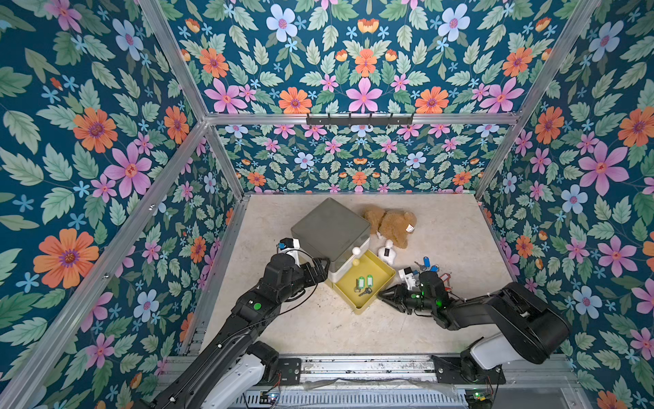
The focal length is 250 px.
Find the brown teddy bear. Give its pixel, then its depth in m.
(394, 225), 0.970 m
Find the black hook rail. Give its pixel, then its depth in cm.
(329, 121), 94.0 cm
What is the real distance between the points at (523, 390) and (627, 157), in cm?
68.1
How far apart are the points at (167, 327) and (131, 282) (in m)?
0.21
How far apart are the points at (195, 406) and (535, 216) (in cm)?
111.0
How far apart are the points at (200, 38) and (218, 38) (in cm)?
5.6
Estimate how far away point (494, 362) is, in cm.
59.4
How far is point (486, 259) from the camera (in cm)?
101.0
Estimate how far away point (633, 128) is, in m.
0.59
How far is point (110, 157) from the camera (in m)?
0.60
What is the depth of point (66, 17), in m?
0.51
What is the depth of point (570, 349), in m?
0.77
